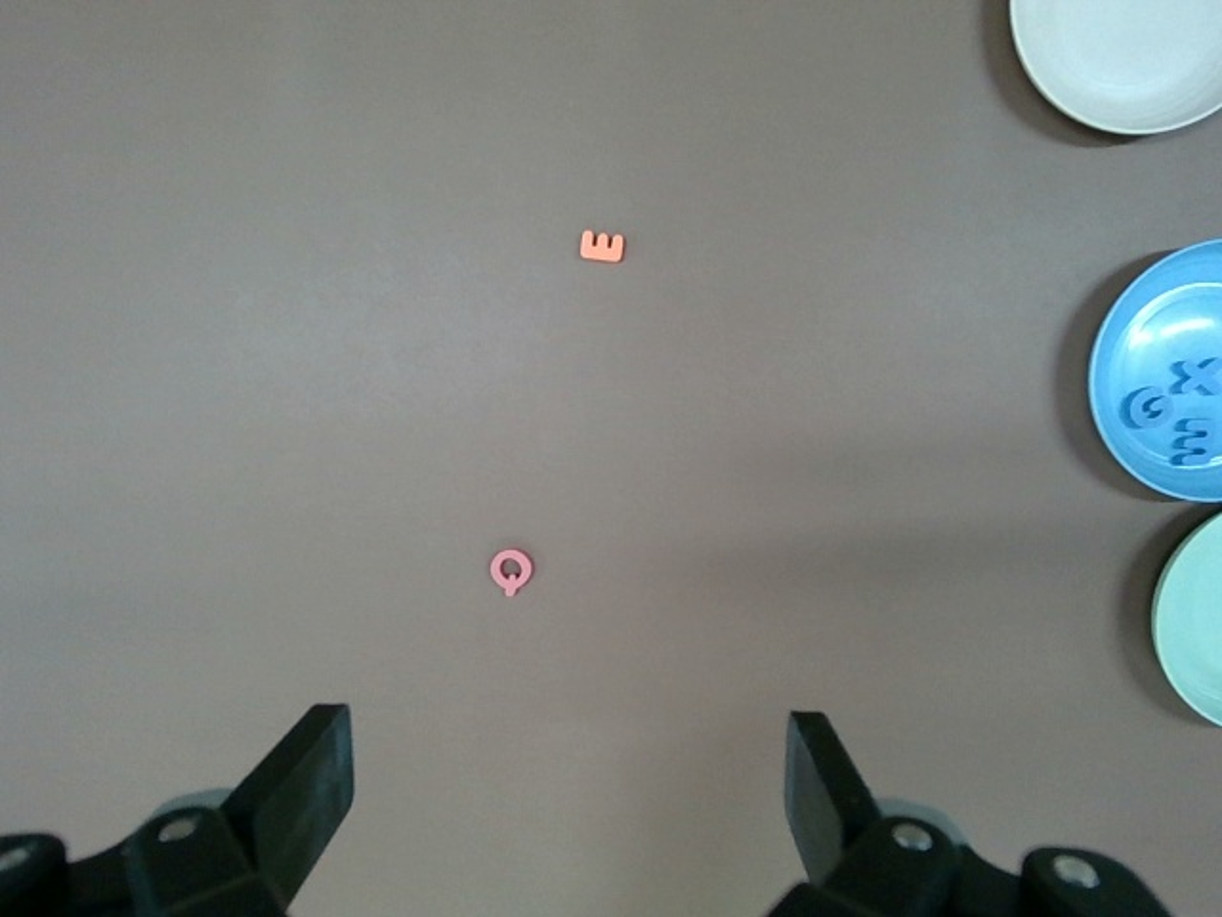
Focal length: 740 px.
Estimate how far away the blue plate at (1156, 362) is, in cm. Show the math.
True size ≈ 16.9 cm
Edge pixels: (1155, 266), (1155, 488)
Size in pixels = 488 − 266 = 222 px
Depth = focal length × true size ÷ size in pixels = 740 × 16.9 ÷ 222 = 56.3 cm
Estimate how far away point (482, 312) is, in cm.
58.4
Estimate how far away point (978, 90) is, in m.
0.559
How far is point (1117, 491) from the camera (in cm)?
59.2
